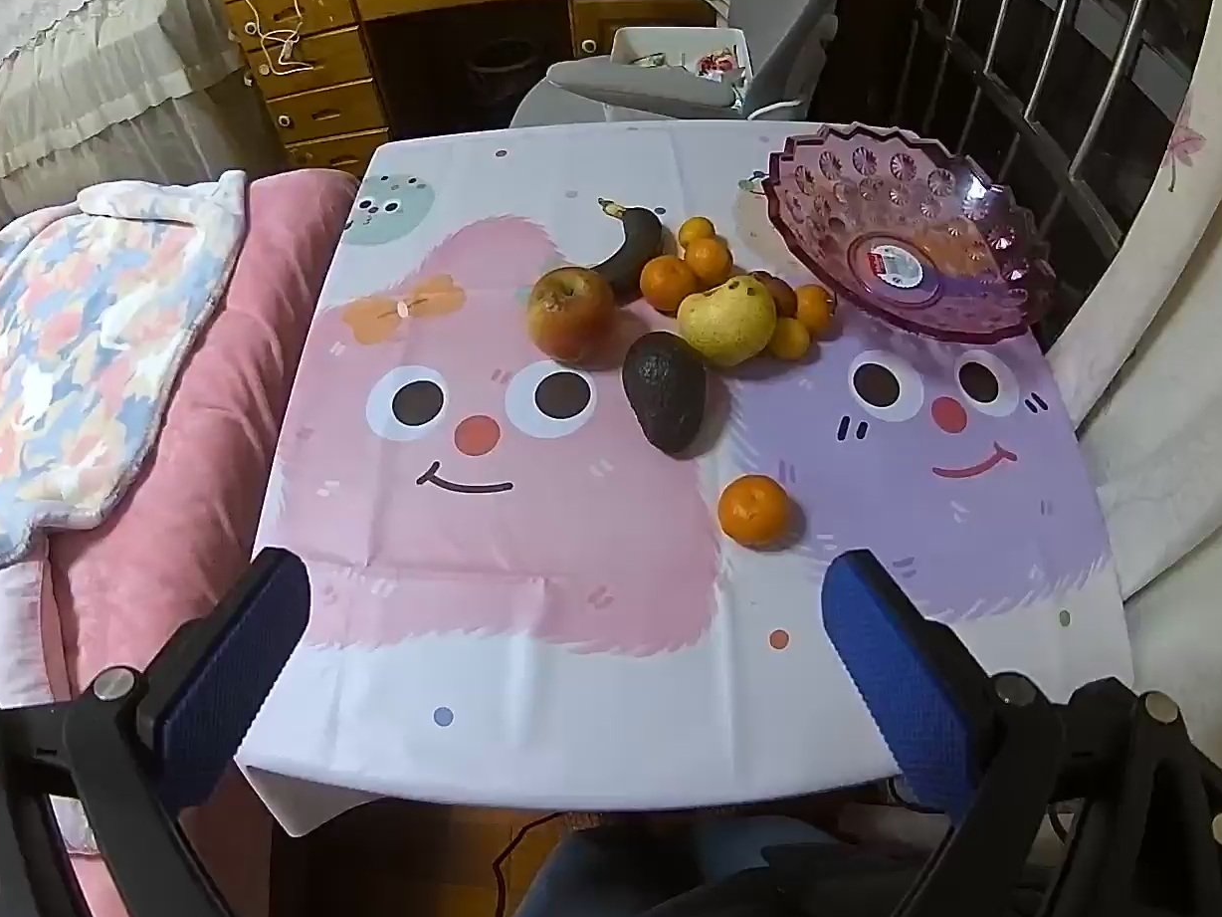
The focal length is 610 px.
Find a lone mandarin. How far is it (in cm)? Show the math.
Location: (753, 511)
Endpoints: (749, 548), (761, 475)
Apparent span = √((761 - 749)² + (548 - 475)²) = 74 px
Real span ≈ 4.6 cm
Depth = focal length × real span / apparent span = 610 × 4.6 / 74 = 37.9 cm
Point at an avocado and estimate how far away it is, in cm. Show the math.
Location: (664, 389)
Endpoints: (664, 332), (664, 453)
Apparent span = 453 - 332 = 121 px
Real span ≈ 8.2 cm
Depth = focal length × real span / apparent span = 610 × 8.2 / 121 = 41.3 cm
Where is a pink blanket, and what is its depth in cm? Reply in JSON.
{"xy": [165, 404], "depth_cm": 65.0}
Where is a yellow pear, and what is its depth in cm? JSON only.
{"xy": [726, 321], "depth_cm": 40.9}
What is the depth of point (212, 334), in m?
0.71
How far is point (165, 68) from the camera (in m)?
1.15
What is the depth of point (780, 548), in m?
0.37
